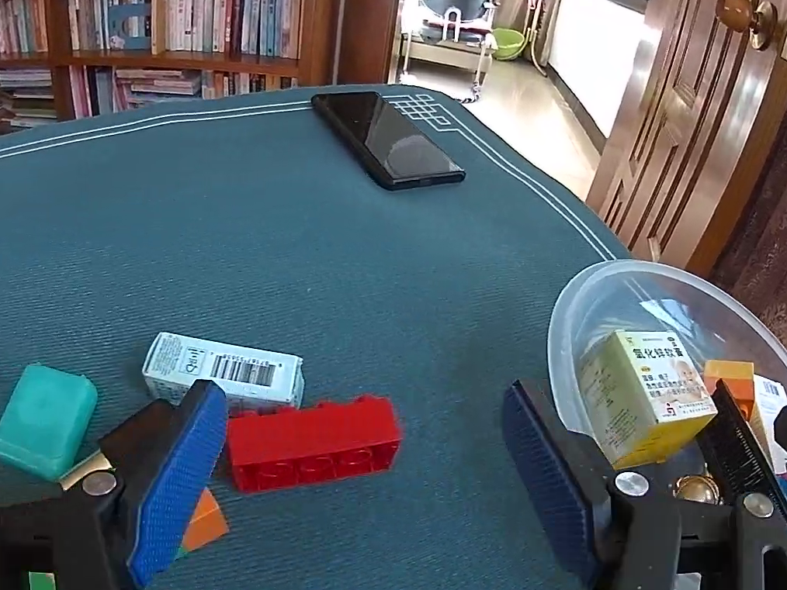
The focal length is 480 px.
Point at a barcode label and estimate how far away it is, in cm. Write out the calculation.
Location: (228, 367)
Opposite edges: (212, 365), (274, 376)
Apparent span = sqrt((274 - 212)**2 + (376 - 365)**2) = 63 px
Actual span ~ 2.6 cm
Distance = focal length * actual span / apparent span = 480 * 2.6 / 63 = 19.8 cm
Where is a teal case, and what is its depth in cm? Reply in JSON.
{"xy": [43, 426], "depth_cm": 15.8}
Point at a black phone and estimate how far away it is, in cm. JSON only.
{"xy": [379, 136], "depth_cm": 39.9}
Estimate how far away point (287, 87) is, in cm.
111.8
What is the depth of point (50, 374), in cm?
17.6
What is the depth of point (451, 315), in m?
0.257
